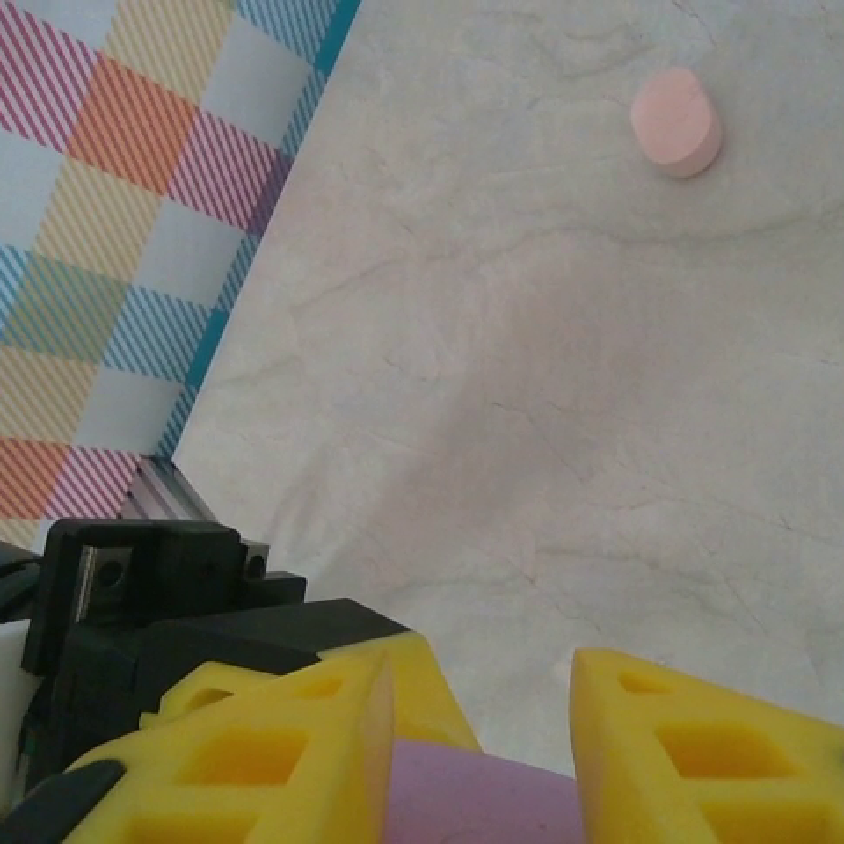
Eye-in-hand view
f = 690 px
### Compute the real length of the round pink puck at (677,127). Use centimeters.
6.0

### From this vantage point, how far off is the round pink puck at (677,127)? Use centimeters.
36.9

